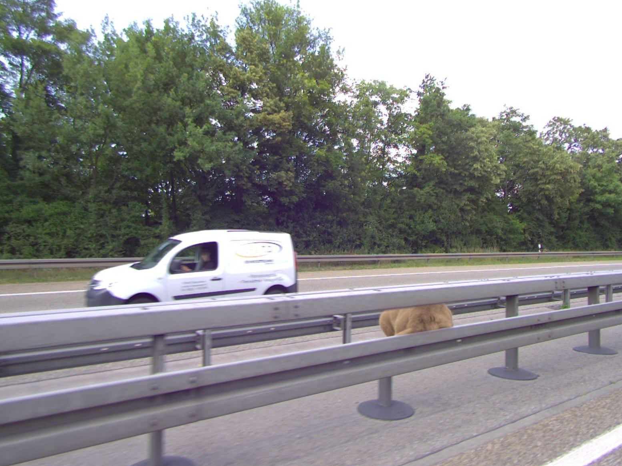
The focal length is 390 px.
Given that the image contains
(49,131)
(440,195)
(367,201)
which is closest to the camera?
(49,131)

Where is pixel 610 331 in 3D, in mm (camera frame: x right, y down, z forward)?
(5047, 1602, 6919)

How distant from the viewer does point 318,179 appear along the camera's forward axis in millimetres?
21658

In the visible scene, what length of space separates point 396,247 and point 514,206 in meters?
18.5

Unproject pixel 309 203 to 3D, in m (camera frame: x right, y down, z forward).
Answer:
(-0.15, -1.81, 25.67)

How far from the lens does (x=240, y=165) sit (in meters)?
17.5

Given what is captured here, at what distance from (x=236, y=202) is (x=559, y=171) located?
2701 centimetres

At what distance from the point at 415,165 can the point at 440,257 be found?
6.32 meters

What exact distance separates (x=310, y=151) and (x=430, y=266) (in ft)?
29.1

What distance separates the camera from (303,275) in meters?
8.64

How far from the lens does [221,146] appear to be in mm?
16043

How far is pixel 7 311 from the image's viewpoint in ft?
27.4

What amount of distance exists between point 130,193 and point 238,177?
5057mm

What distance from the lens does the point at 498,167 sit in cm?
2832

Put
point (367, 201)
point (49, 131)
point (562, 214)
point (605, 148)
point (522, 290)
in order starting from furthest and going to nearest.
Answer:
point (605, 148) → point (562, 214) → point (367, 201) → point (49, 131) → point (522, 290)

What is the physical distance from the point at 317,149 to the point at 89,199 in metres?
11.1

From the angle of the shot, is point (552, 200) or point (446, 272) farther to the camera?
point (552, 200)

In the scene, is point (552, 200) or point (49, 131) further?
point (552, 200)

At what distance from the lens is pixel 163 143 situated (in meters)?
16.6

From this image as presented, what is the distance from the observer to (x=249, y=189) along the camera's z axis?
1950 cm

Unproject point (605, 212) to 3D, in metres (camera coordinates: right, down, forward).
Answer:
(28.28, -1.90, 39.51)

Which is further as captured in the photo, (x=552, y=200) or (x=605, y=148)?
(x=605, y=148)

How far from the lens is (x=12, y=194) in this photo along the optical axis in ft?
51.0
